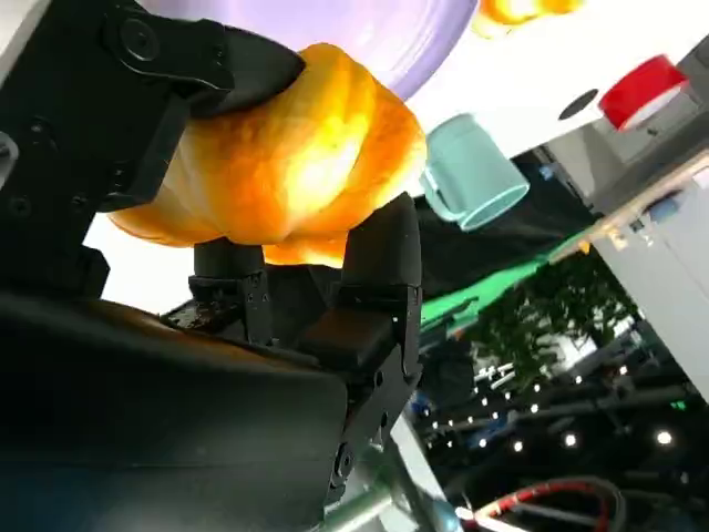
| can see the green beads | No. |
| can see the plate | Yes. |
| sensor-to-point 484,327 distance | 3.96 meters. |
